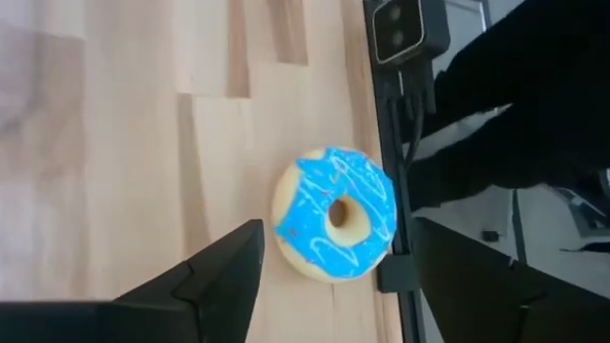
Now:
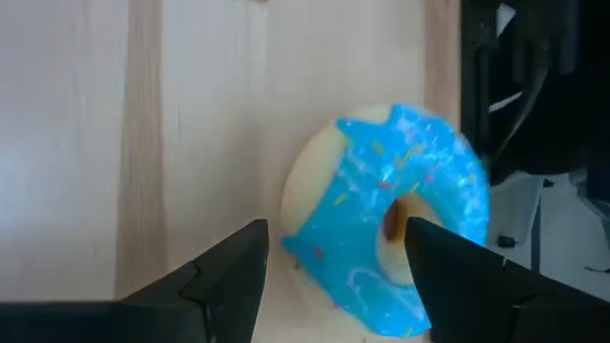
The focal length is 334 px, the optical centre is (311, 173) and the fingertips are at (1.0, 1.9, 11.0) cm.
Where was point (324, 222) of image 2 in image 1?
[294, 215]
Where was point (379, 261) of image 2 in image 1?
[328, 233]
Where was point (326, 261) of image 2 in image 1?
[297, 236]
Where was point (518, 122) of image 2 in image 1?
[414, 144]
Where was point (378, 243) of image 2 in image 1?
[326, 224]
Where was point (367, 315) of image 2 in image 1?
[324, 265]
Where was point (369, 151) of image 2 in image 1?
[314, 176]
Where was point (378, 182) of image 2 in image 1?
[321, 192]
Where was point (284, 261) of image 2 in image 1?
[275, 239]
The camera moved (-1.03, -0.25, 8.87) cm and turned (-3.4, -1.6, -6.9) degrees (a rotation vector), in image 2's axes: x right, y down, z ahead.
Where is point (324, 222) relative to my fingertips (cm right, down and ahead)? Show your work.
Same point in image 1: (294, 215)
Lens distortion: small
With the camera's turn undone = (294, 215) rotated by (3.4, 1.6, 6.9) degrees = (300, 193)
Parallax in y = 193 - 222 = -29 px
Pixels from centre = 193 - 173 = 20 px
Depth = (focal length × move down - pixels from centre × move ahead) / parallax = (334 × (-0.25) - 20 × 8.87) / (-29) = (-83.5 - 177.4) / (-29) = -260.9 / (-29) = 9.0 cm
Right of the camera = (x - centre x) × depth / focal length = (324 - 311) × 9.0 / 334 = 0.4 cm
Down from the camera = (y - centre y) × depth / focal length = (222 - 173) × 9.0 / 334 = 1.3 cm
Offset = (right, down, depth) - fingertips = (0.4, 1.3, 9.0) - (1.0, 1.9, 11.0) = (-0.6, -0.6, -2.0) cm
Between the fingers? maybe
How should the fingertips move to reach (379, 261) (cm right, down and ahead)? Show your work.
Same point in image 1: (328, 233)
Lens distortion: small
With the camera's turn undone = (328, 233) rotated by (3.4, 1.6, 6.9) degrees = (331, 215)
Parallax in x = 331 - 379 = -48 px
Pixels from centre = 331 - 311 = 20 px
Depth = (focal length × move right - pixels from centre × move ahead) / parallax = (334 × (-1.03) - 20 × 8.87) / (-48) = (-344.02 - 177.4) / (-48) = -521.42 / (-48) = 10.9 cm
Right of the camera = (x - centre x) × depth / focal length = (379 - 311) × 10.9 / 334 = 2.2 cm
Down from the camera = (y - centre y) × depth / focal length = (261 - 173) × 10.9 / 334 = 2.9 cm
Offset = (right, down, depth) - fingertips = (2.2, 2.9, 10.9) - (1.0, 1.9, 11.0) = (1.2, 1.0, -0.1) cm
Between the fingers? yes
